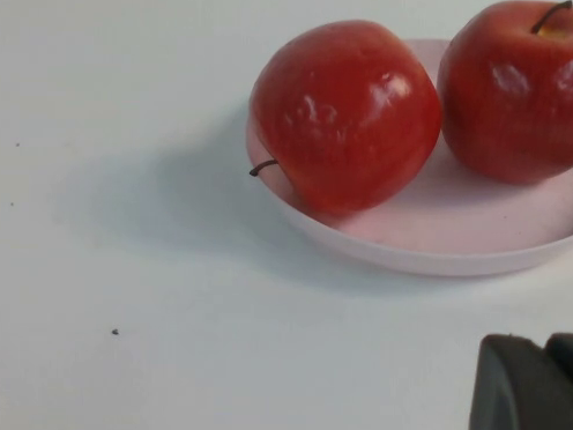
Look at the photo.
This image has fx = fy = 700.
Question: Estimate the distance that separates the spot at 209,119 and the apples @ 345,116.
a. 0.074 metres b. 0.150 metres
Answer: b.

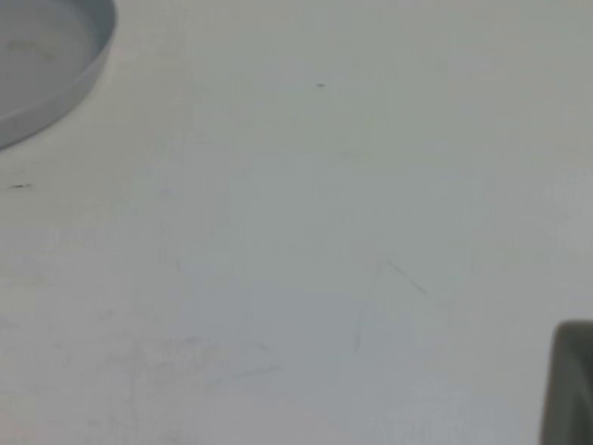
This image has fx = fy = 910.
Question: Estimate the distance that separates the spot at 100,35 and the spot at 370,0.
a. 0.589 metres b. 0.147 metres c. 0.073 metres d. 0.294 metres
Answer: b.

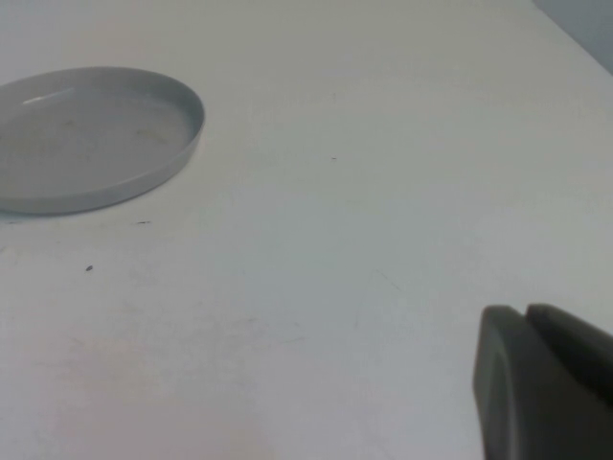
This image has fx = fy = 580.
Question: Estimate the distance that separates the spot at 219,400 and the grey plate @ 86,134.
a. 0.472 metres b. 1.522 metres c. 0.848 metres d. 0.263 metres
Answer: d.

